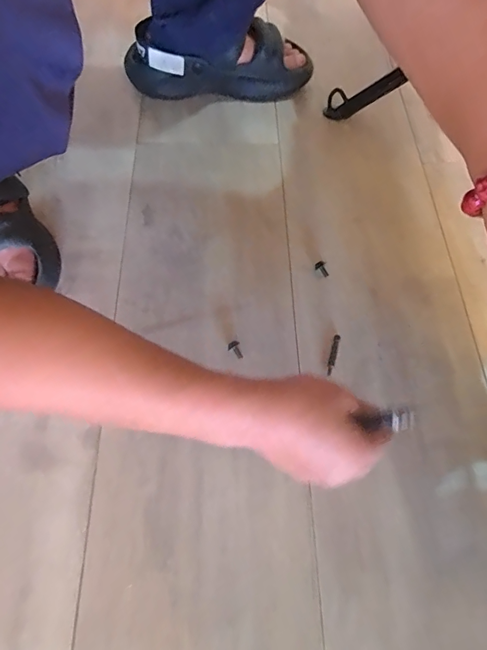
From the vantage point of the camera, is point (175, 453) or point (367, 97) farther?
point (367, 97)

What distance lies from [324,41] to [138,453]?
0.71m

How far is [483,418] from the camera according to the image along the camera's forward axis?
39.4 cm

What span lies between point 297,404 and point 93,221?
1.181 feet

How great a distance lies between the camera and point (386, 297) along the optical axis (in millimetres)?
450

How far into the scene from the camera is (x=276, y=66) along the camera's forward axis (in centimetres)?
55.7

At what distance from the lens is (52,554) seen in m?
0.33

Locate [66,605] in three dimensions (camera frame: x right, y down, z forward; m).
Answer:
(-0.144, 0.227, 0.316)

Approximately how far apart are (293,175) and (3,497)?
0.49 meters

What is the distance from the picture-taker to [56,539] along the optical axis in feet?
1.11

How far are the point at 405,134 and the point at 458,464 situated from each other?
45.3cm

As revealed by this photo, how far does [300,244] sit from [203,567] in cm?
35.5

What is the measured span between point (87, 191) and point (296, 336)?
0.33 meters

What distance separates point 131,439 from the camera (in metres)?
0.37

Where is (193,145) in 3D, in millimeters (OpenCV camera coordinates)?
(-69, -249, 541)

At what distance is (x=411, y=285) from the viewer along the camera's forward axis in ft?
1.50

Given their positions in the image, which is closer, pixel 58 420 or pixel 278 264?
pixel 58 420

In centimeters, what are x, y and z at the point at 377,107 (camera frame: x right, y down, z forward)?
(20.1, -32.6, 58.4)

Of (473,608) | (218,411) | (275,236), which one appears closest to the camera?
(218,411)

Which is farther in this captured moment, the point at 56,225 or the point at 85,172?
the point at 85,172

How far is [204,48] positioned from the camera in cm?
51.6

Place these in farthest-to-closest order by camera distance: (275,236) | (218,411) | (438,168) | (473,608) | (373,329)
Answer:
(438,168) → (275,236) → (373,329) → (473,608) → (218,411)

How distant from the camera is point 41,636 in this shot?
30.7 centimetres
